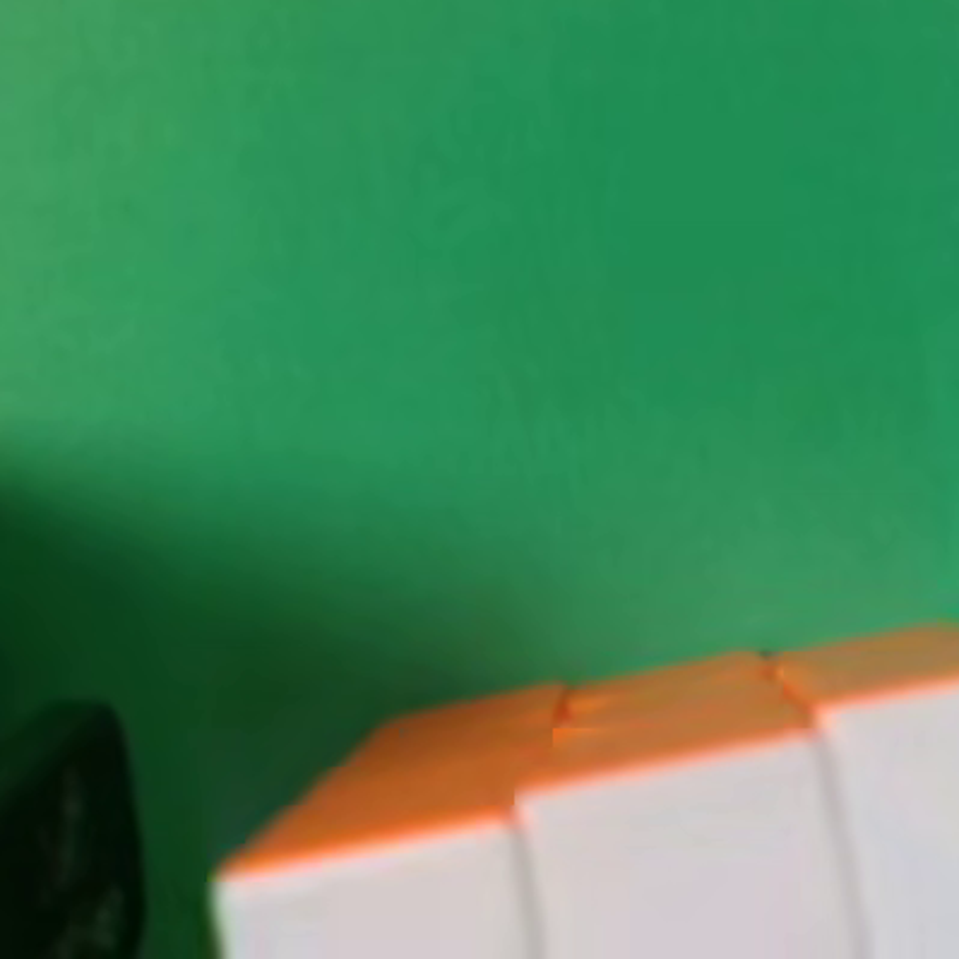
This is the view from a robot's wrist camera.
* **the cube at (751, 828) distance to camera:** 4 inches
